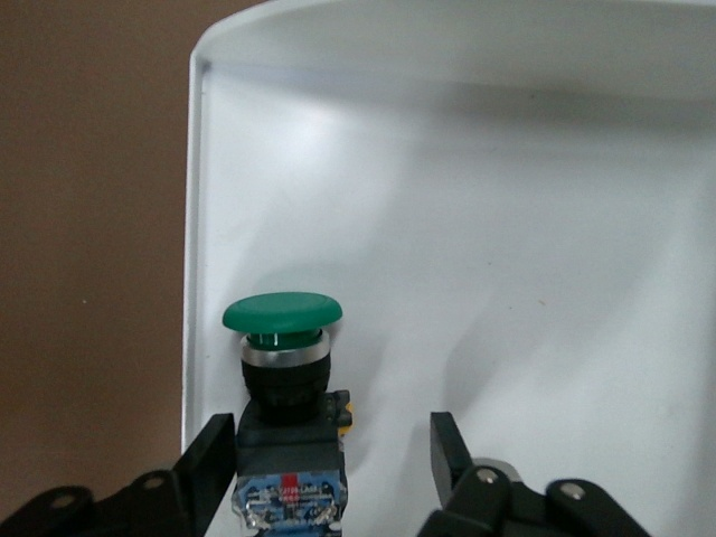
Question: How far does the button near column 283, row 337 sit to either side of the jaws?
Answer: Left: 0.014 metres.

Question: Compute the depth of the button near column 283, row 337 in camera coordinates.
Answer: Approx. 0.137 metres.

Question: in my own camera frame should I move up or down so I'm pointing straight at the button near column 283, row 337
Answer: Up.

